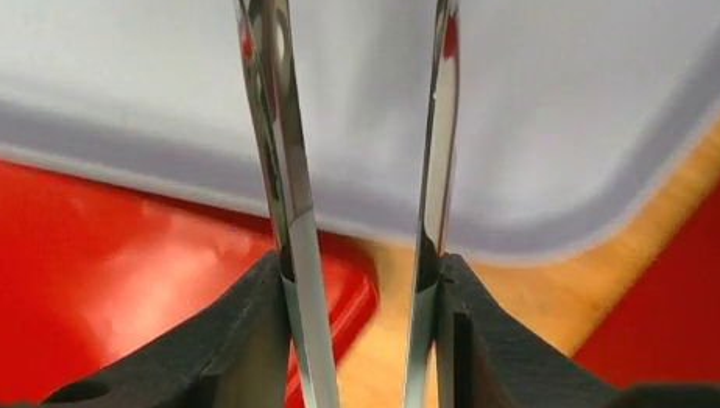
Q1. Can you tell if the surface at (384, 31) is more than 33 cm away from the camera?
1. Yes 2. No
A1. 2.

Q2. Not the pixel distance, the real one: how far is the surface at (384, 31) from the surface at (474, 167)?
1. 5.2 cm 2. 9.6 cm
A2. 1.

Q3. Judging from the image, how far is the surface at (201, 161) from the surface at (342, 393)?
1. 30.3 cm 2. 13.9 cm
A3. 2.

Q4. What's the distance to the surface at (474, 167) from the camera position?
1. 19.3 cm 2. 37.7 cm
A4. 1.

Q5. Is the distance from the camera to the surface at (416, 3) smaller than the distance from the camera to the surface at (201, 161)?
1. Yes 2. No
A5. 1.

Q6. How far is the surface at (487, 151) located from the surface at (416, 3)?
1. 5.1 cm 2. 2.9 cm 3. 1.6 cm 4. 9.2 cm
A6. 1.

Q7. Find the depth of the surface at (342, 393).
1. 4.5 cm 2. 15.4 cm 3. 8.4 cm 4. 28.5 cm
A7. 4.

